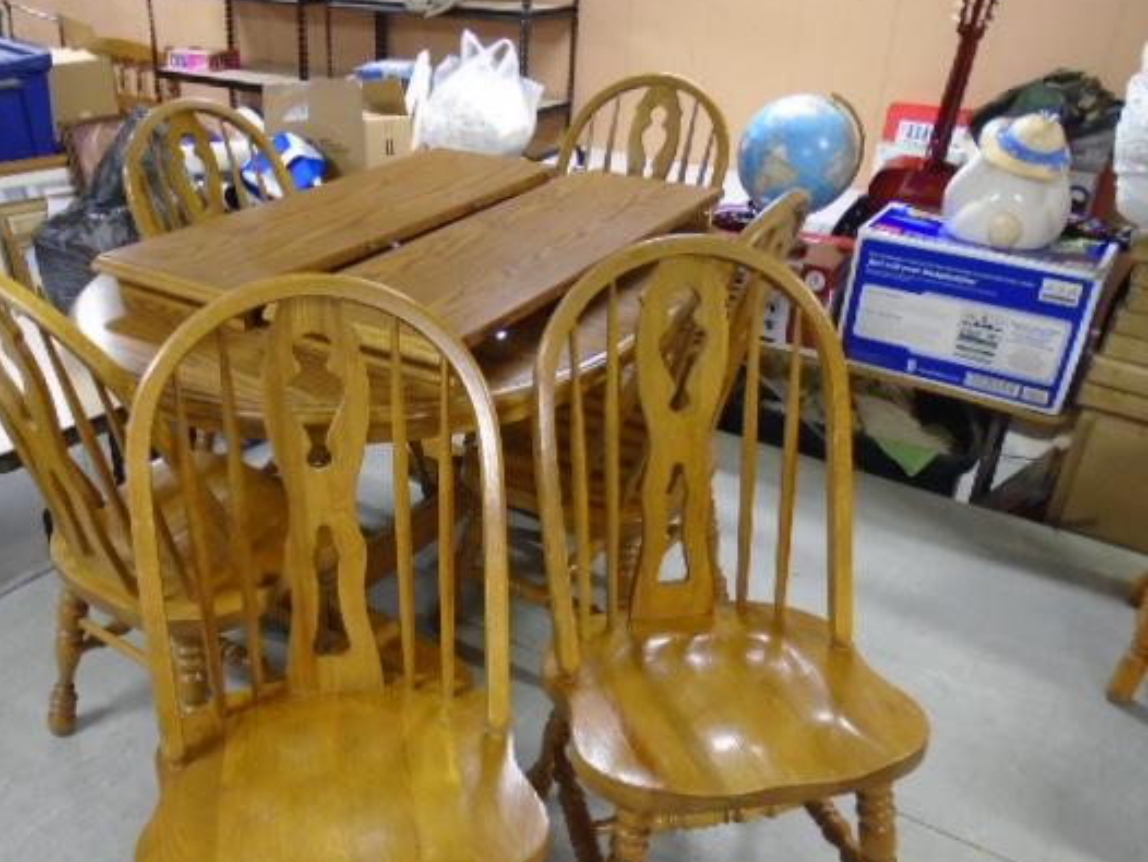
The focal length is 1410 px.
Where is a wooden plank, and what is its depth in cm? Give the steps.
Location: (319, 225)
Endpoints: (97, 269), (546, 169)
Size in the image = √((546 − 97)² + (269 − 169)²) = 460 px
Physical size ≈ 81.7 cm
Depth = focal length × physical size / size in the image = 1410 × 81.7 / 460 = 250.4 cm
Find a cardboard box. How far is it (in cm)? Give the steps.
Location: (972, 308)
Endpoints: (850, 286), (1087, 330)
Size in the image = √((1087 − 850)² + (330 − 286)²) = 241 px
Physical size ≈ 52.4 cm
Depth = focal length × physical size / size in the image = 1410 × 52.4 / 241 = 306.6 cm
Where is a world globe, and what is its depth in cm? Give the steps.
Location: (799, 149)
Endpoints: (740, 169), (861, 129)
Size in the image = √((861 − 740)² + (169 − 129)²) = 127 px
Physical size ≈ 28.9 cm
Depth = focal length × physical size / size in the image = 1410 × 28.9 / 127 = 320.9 cm
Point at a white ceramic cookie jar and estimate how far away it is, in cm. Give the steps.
Location: (1013, 186)
Endpoints: (976, 241), (1055, 118)
Size in the image = √((1055 − 976)² + (241 − 118)²) = 146 px
Physical size ≈ 30.3 cm
Depth = focal length × physical size / size in the image = 1410 × 30.3 / 146 = 292.6 cm
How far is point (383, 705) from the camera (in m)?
2.095
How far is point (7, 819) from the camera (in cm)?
241.1
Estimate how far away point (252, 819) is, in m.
1.924
